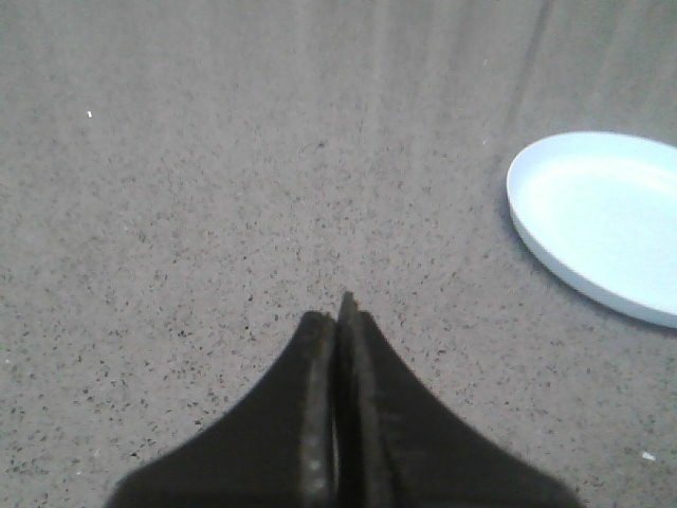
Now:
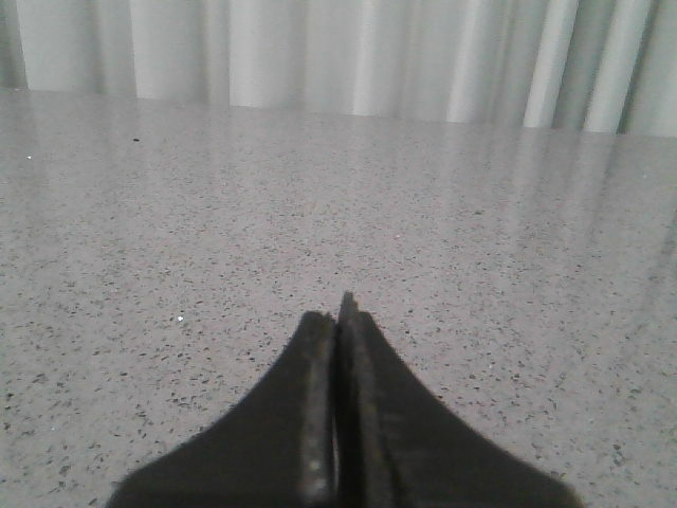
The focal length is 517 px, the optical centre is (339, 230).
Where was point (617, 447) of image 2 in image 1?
hidden
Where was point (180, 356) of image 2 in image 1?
[11, 411]
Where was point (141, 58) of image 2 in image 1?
out of view
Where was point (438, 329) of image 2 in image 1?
[275, 317]
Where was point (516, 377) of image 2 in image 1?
hidden
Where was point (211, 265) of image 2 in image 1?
[32, 276]
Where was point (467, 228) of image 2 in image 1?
[309, 171]
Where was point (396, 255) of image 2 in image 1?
[236, 224]
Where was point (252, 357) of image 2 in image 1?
[88, 395]
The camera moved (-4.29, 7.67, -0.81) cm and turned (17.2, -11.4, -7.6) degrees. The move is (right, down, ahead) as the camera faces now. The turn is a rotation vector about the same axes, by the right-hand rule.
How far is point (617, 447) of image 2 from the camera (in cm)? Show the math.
Match in image 1: hidden, so can't triangulate
Depth by eye ≈ 20.2 cm
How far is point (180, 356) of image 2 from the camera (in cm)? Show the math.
Match in image 1: (11, 411)
Lens distortion: small
Without the rotation = (11, 411) rotated by (-17.2, 11.4, 7.6) degrees = (75, 535)
Disparity in y = 535 − 356 = 179 px
Pixels from centre = 535 − 230 = 305 px
Depth = (focal length × move down − pixels from centre × move ahead) / disparity = (517 × 7.67 − 305 × (-0.81)) / 179 = (3965.39 − (-247.05)) / 179 = 4212.44 / 179 = 23.5 cm
